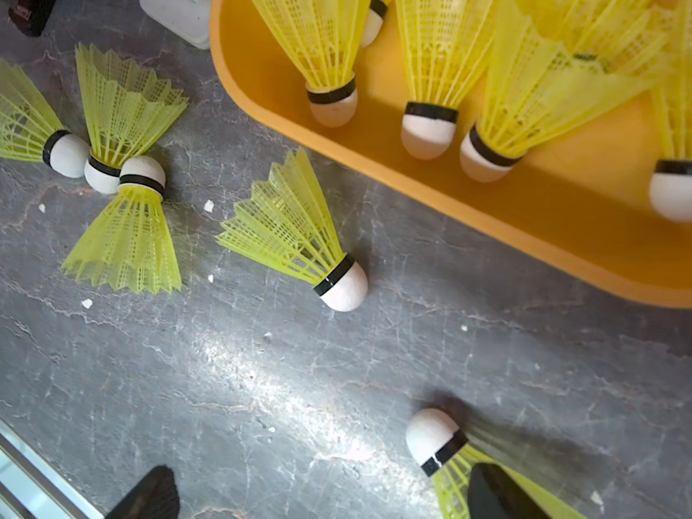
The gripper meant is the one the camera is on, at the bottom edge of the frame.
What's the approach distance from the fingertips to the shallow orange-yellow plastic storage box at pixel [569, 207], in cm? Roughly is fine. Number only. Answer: 12
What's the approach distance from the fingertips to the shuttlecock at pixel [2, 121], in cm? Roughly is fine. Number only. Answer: 20
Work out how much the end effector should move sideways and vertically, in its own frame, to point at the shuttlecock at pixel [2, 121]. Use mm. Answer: 207 to the left; 56 up
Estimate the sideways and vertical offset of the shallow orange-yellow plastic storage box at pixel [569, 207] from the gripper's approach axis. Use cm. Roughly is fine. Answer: 12 to the right; 3 up
